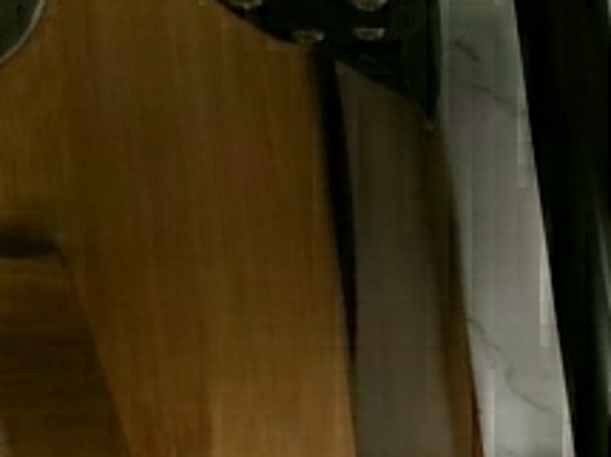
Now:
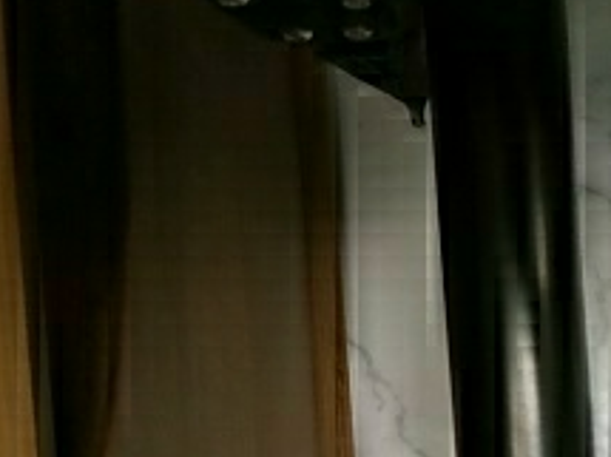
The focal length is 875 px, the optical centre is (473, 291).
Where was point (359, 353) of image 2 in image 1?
[473, 325]
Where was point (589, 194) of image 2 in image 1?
out of view
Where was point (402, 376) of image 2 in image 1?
[508, 339]
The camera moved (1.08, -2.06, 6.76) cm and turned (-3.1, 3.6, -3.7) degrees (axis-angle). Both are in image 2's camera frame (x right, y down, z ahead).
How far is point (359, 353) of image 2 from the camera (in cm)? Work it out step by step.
In image 1: (473, 325)
Lens distortion: small
Without the rotation = (473, 325) rotated by (3.1, -3.6, 3.7) degrees = (417, 276)
Shift in y = 276 - 353 = -77 px
Pixels from centre = 276 - 291 = -15 px
Depth = (focal length * move down - pixels from centre * move ahead) / shift = (875 * (-2.06) - (-15) * 6.76) / (-77) = (-1802.5 - (-101.4)) / (-77) = -1701.1 / (-77) = 22.1 cm
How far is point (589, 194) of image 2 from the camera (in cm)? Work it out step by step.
In image 1: out of view, so can't triangulate
Estimated depth ≈ 20.8 cm
